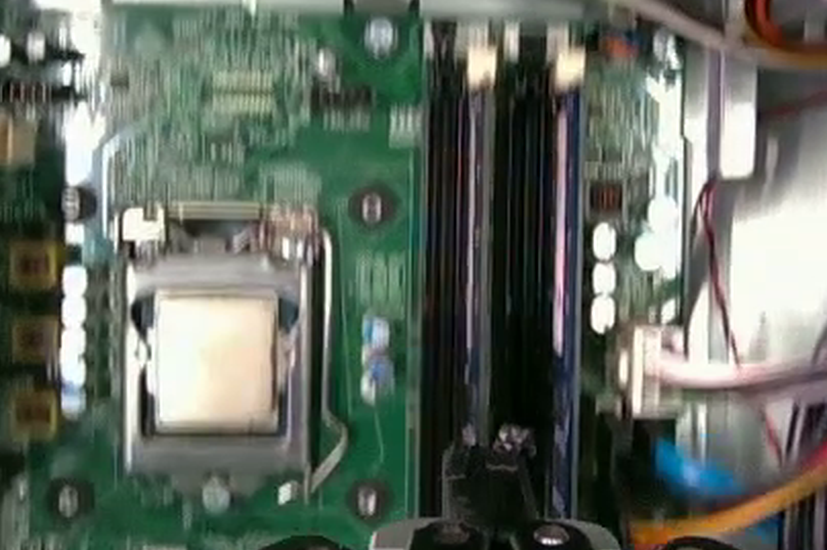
the square silver processor @ 213,340 grasp width (metres):
0.03
